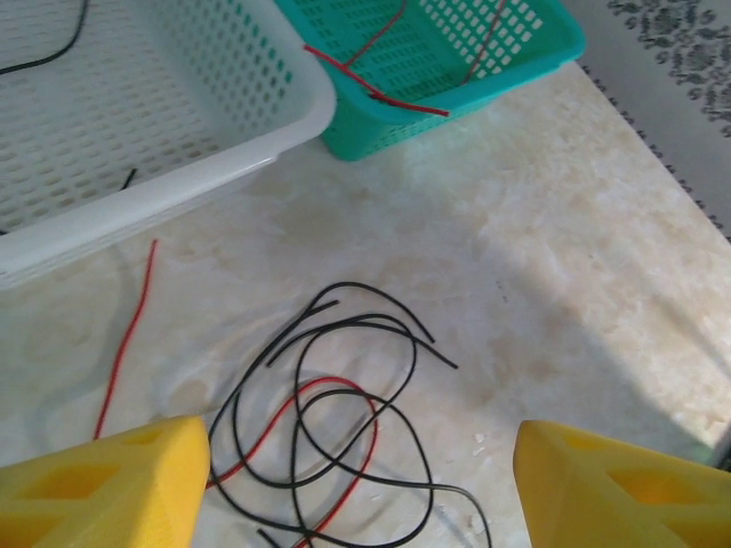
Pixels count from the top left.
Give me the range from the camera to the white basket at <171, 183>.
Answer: Its depth is about 22.4 centimeters.
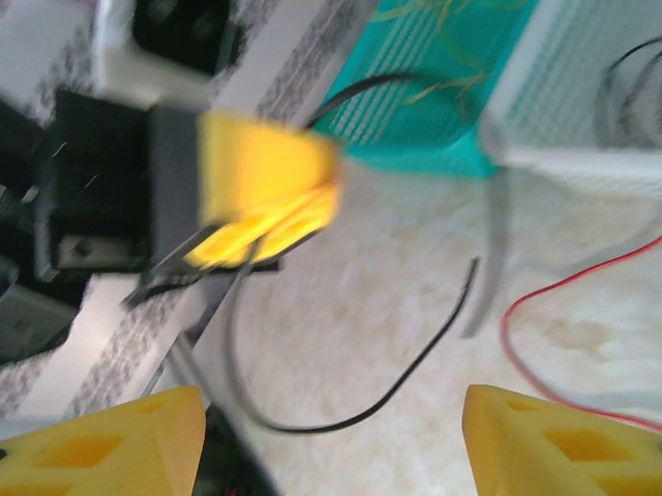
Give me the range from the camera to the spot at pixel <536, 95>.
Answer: Its depth is about 33.9 centimeters.
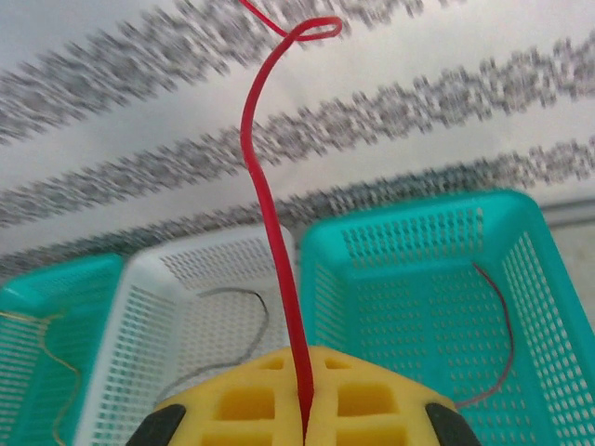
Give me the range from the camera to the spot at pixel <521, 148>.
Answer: Its depth is about 41.6 centimeters.
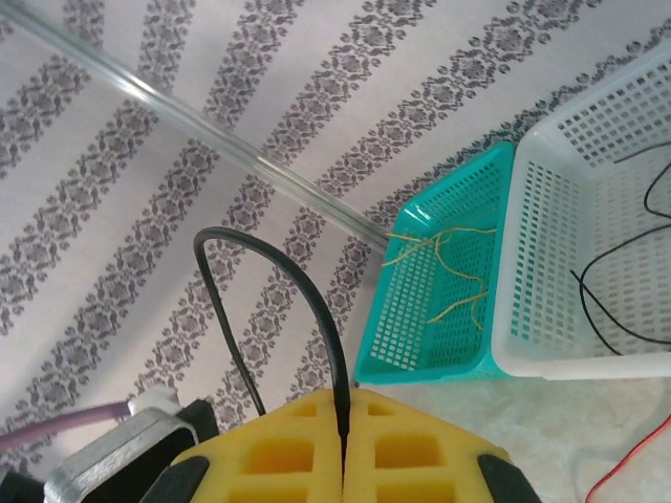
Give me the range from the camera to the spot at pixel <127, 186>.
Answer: Its depth is about 75.6 centimeters.
